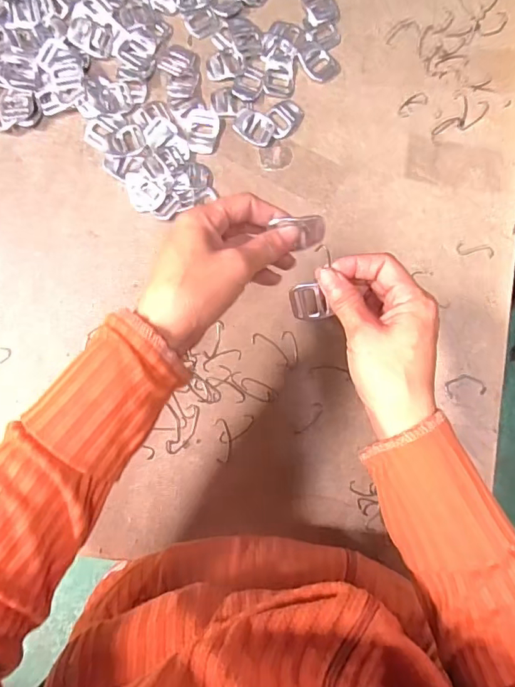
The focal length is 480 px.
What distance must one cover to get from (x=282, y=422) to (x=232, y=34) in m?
0.384

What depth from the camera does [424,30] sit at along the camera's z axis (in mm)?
502

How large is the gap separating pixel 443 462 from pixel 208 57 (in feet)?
1.415

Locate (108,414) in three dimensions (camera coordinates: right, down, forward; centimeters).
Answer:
(-7.9, 3.8, 25.8)

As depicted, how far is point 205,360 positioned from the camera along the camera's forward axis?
451 millimetres

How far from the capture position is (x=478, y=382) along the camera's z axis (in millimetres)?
473

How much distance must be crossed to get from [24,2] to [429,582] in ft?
1.948

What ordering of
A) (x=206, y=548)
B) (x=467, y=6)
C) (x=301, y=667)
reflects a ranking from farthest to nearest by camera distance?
1. (x=467, y=6)
2. (x=206, y=548)
3. (x=301, y=667)

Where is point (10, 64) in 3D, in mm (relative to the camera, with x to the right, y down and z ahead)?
(-234, -264, 459)

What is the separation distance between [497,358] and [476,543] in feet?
0.833

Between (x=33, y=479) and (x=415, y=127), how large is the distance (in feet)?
1.530

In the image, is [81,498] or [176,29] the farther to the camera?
[176,29]

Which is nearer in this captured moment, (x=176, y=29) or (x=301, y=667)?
(x=301, y=667)

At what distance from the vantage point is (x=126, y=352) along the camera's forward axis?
26.0 centimetres

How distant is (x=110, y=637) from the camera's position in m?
0.268

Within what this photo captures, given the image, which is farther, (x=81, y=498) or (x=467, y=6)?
(x=467, y=6)

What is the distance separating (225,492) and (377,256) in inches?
10.05

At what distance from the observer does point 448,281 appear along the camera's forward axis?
47.6 cm

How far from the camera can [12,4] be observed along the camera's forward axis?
1.501 feet

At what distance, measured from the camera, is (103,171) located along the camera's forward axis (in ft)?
1.508

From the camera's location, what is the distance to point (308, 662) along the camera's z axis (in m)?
0.236

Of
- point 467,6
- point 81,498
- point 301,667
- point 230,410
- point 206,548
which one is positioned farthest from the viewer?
point 467,6

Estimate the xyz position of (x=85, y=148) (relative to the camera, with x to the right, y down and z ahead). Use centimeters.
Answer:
(-16.4, -18.6, 46.3)
